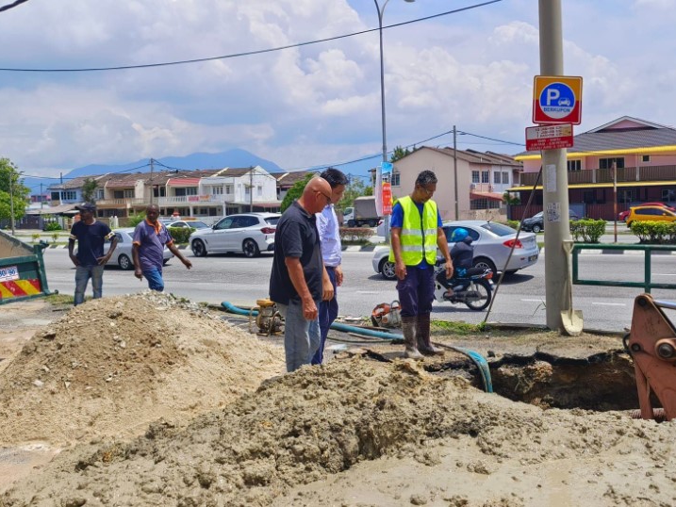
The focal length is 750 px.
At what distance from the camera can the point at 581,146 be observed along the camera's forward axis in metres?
55.4

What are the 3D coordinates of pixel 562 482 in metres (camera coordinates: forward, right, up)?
(3.59, 1.09, -1.11)

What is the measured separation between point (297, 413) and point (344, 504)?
825 mm

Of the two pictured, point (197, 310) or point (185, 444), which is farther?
point (197, 310)

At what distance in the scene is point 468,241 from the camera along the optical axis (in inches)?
487

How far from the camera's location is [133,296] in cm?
757

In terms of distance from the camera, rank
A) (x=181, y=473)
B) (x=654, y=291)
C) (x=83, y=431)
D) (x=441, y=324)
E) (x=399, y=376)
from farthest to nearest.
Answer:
(x=654, y=291) > (x=441, y=324) > (x=83, y=431) > (x=399, y=376) > (x=181, y=473)

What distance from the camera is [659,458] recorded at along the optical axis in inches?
148

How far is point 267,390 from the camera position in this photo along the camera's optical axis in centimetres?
469

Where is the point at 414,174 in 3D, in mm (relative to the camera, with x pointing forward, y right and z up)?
(68787, 7078, 7282)

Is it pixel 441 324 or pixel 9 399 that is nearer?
pixel 9 399

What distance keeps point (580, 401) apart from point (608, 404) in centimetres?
23

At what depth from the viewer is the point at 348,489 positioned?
372 cm

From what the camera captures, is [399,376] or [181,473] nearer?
[181,473]

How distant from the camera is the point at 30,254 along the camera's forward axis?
9.47m

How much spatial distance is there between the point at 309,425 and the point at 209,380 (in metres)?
2.84

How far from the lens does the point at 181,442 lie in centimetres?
425

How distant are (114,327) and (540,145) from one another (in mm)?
5009

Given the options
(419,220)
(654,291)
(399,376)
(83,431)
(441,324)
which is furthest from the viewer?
(654,291)

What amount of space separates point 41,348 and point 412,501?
4405mm

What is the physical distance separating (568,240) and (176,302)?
4463 mm

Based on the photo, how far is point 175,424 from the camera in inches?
195

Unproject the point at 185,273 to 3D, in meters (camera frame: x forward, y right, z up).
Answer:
(20.45, -4.12, -0.55)
